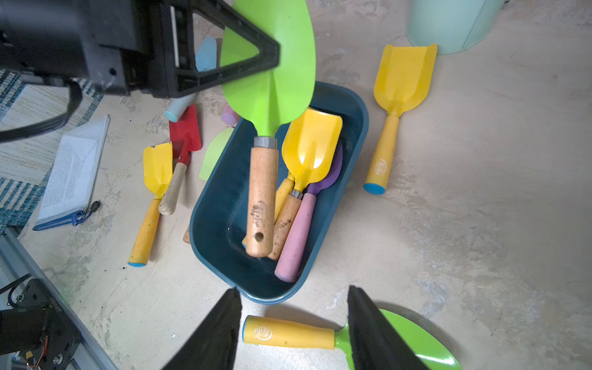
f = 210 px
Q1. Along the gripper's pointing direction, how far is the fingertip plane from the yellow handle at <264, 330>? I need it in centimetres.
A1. Around 7.6 cm

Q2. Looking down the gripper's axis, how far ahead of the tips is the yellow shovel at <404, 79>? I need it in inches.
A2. Around 10.1 in

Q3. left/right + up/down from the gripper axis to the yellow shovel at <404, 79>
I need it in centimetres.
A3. 15.3 cm to the right and 7.9 cm up

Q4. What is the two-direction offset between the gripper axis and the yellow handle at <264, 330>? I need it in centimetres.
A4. 3.2 cm to the left and 15.3 cm down

